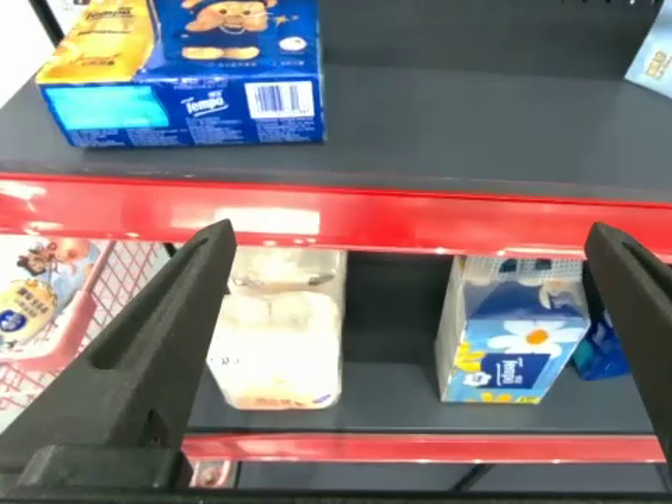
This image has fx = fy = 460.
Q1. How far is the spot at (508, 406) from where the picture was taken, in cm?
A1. Approximately 59.8 centimetres.

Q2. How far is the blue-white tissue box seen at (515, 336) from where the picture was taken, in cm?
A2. Approximately 47.9 centimetres.

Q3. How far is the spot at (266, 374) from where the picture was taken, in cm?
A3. Approximately 53.9 centimetres.

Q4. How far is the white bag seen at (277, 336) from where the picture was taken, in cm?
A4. Approximately 51.3 centimetres.

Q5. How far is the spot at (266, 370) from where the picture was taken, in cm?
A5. Approximately 53.1 centimetres.

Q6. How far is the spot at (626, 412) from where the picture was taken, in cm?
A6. Approximately 58.8 centimetres.

